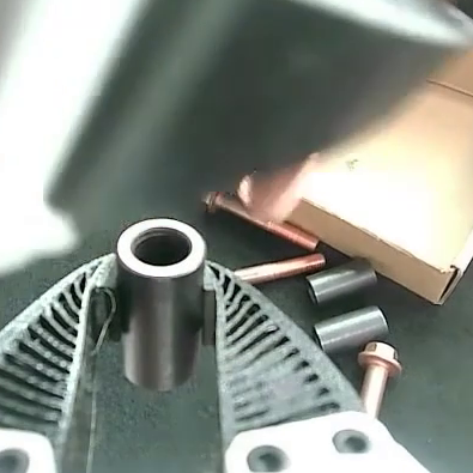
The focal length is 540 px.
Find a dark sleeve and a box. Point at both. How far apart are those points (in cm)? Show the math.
Dark sleeve: pixel (159, 304), depth ≈ 11.9 cm
Box: pixel (442, 193), depth ≈ 33.9 cm
Offset in the image plane ≈ 17.2 cm
Depth offset = 33.9 - 11.9 = 22.0 cm
Straight-line distance = √(offset in the image plane² + depth offset²) = √(17.2² + 22.0²) = 27.9 cm
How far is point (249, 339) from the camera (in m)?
0.10
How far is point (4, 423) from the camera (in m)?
0.08
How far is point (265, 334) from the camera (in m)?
0.10
